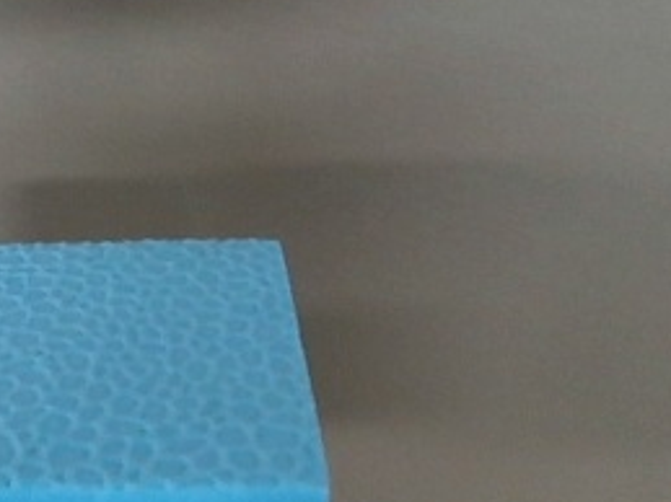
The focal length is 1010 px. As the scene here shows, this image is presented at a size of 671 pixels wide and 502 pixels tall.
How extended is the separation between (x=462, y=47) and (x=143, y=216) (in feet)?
0.241

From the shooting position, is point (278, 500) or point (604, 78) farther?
point (604, 78)

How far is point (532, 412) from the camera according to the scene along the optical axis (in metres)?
0.243

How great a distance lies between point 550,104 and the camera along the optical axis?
0.210 m

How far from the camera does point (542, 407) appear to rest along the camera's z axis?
0.798 ft

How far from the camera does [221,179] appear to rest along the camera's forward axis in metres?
0.208

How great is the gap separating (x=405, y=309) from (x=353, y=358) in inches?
0.65

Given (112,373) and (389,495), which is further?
(389,495)

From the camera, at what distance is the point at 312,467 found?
0.120 metres

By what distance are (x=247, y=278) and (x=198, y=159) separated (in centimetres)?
5.8

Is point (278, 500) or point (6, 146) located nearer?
point (278, 500)

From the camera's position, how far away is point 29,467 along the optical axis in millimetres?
114

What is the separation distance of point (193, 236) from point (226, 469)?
0.103 m

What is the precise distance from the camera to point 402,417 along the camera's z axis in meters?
0.240

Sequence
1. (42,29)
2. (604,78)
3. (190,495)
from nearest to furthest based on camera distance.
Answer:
(190,495), (42,29), (604,78)

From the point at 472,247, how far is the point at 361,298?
26mm

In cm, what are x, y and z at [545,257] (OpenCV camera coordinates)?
(4.3, 0.1, 22.6)

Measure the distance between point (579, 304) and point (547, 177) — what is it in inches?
1.24

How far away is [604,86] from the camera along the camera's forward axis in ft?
0.690

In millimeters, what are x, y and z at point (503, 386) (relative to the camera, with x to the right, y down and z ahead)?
(36, 30, 240)

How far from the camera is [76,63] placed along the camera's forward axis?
0.192 metres

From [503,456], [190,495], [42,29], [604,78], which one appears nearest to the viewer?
[190,495]

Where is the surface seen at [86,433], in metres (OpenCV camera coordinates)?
(-0.030, 0.022, 0.120)
